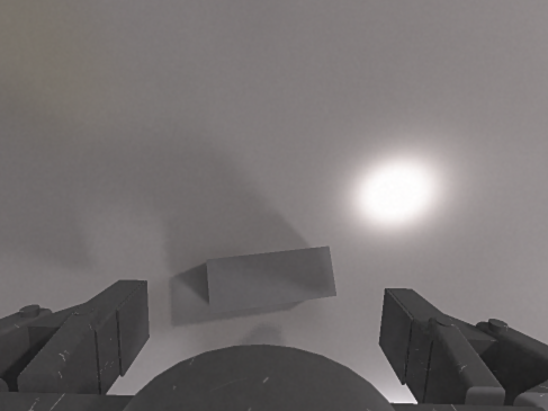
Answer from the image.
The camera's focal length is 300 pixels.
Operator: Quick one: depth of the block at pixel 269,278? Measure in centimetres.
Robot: about 13.7 cm
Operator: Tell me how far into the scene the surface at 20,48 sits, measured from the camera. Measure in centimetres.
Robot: about 16.4 cm
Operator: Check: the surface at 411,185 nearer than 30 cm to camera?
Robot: yes
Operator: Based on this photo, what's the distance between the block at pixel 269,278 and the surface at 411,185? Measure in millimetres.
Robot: about 111 mm
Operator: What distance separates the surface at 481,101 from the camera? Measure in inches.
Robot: about 8.3 in
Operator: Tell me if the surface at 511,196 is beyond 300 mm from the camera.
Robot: no
